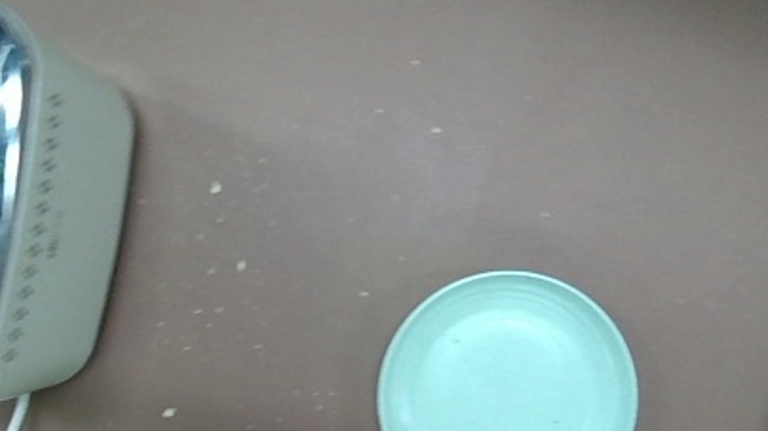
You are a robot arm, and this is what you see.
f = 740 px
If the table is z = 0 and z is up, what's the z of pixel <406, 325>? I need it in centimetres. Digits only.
1.7
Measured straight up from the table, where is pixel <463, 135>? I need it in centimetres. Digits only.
0.0
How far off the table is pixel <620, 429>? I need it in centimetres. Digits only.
1.6
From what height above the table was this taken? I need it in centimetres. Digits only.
59.1
